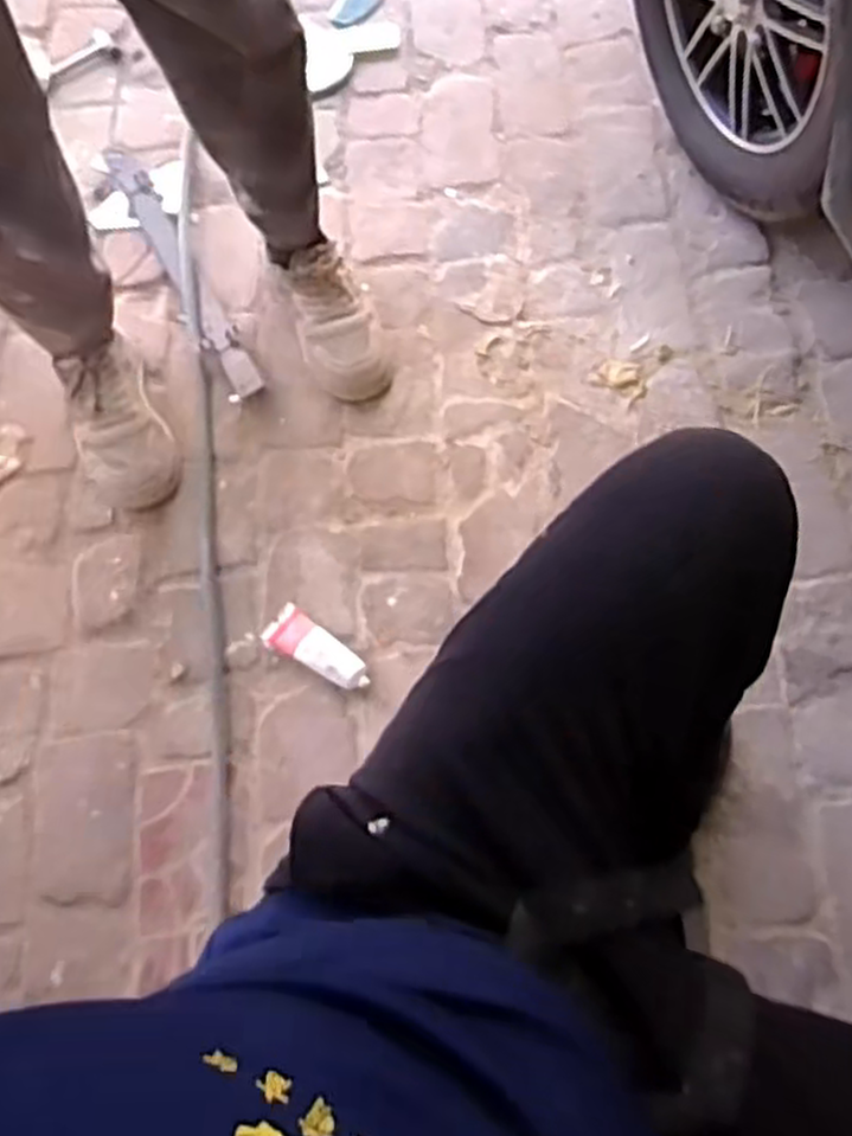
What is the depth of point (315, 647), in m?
1.025
